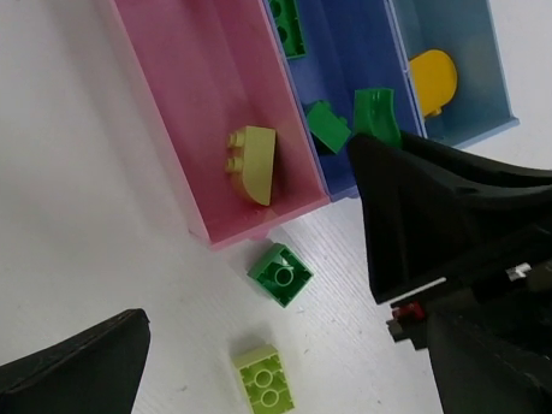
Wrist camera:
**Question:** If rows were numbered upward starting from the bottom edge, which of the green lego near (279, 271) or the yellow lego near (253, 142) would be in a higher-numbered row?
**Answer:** the yellow lego

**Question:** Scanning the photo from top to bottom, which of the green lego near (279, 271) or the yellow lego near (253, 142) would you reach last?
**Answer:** the green lego

